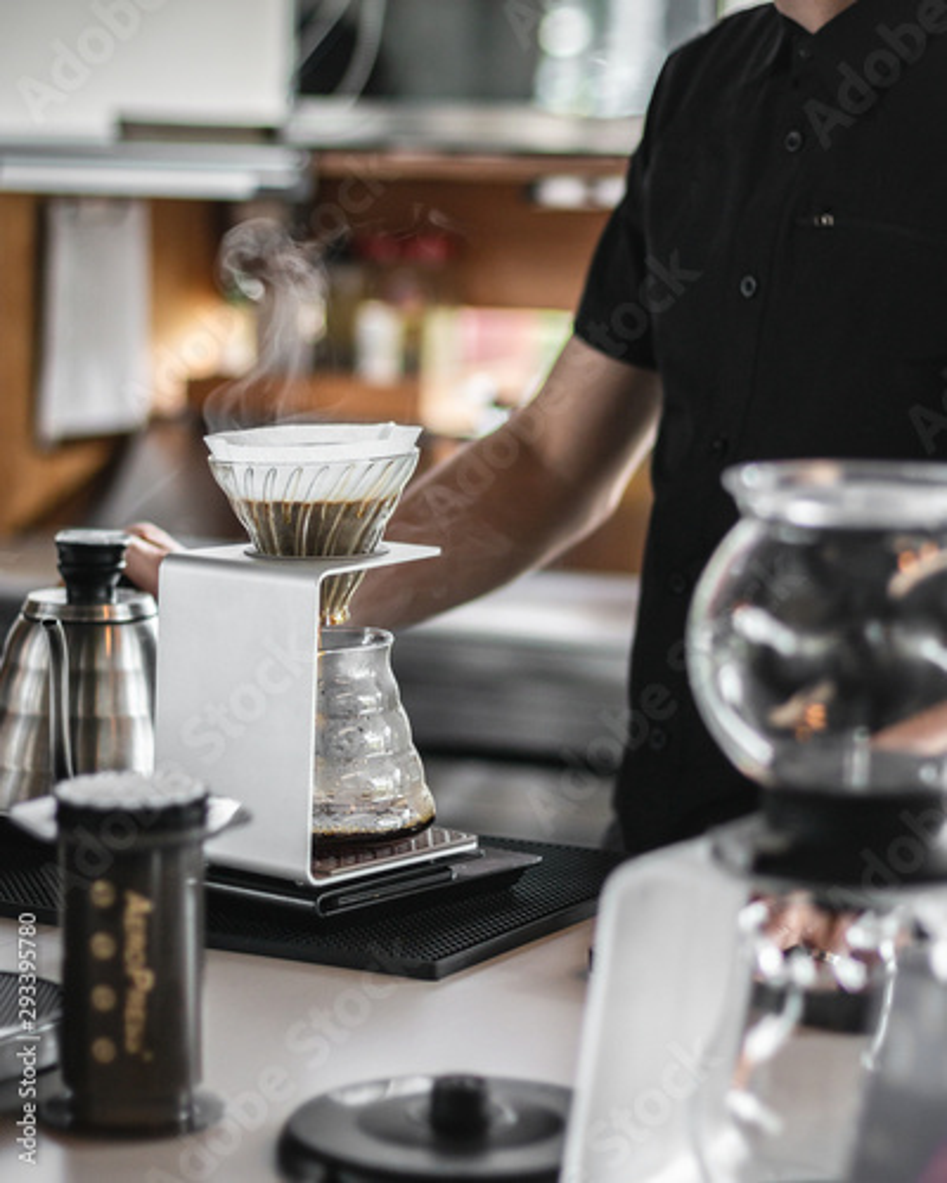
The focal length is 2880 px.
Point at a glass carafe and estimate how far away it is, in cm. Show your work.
Position in the image: (365, 746)
Opposite edges: (351, 630), (375, 841)
Size in the image = √((375 - 351)² + (841 - 630)²) = 212 px
Physical size ≈ 11.5 cm
Depth = focal length × physical size / size in the image = 2880 × 11.5 / 212 = 156.2 cm
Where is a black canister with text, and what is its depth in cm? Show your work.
Position in the image: (133, 957)
Opposite edges: (129, 777), (133, 1132)
Size in the image = √((133 - 129)² + (1132 - 777)²) = 355 px
Physical size ≈ 15.6 cm
Depth = focal length × physical size / size in the image = 2880 × 15.6 / 355 = 126.6 cm
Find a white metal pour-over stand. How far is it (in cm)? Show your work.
Position in the image: (249, 692)
Opposite edges: (245, 545), (259, 874)
Size in the image = √((259 - 245)² + (874 - 545)²) = 329 px
Physical size ≈ 17.3 cm
Depth = focal length × physical size / size in the image = 2880 × 17.3 / 329 = 151.4 cm
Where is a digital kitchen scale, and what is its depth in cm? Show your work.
Position in the image: (382, 874)
Opposite edges: (209, 890), (538, 857)
Size in the image = √((538 - 209)² + (890 - 857)²) = 331 px
Physical size ≈ 17.8 cm
Depth = focal length × physical size / size in the image = 2880 × 17.8 / 331 = 154.9 cm
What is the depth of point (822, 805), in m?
1.14
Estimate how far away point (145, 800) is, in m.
1.26
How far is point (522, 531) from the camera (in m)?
1.98
